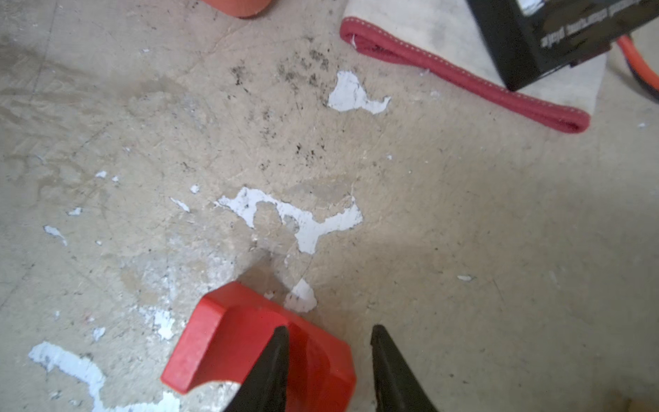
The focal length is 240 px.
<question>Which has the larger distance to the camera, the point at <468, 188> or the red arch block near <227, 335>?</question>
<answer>the point at <468, 188></answer>
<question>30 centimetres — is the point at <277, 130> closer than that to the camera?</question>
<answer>yes</answer>
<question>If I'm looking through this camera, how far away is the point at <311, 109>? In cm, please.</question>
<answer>about 12.2 centimetres</answer>
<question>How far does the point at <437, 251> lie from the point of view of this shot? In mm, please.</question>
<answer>about 115 millimetres</answer>
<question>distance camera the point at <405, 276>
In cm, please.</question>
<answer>about 11.3 centimetres</answer>
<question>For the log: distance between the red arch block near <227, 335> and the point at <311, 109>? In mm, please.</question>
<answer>about 101 millimetres</answer>
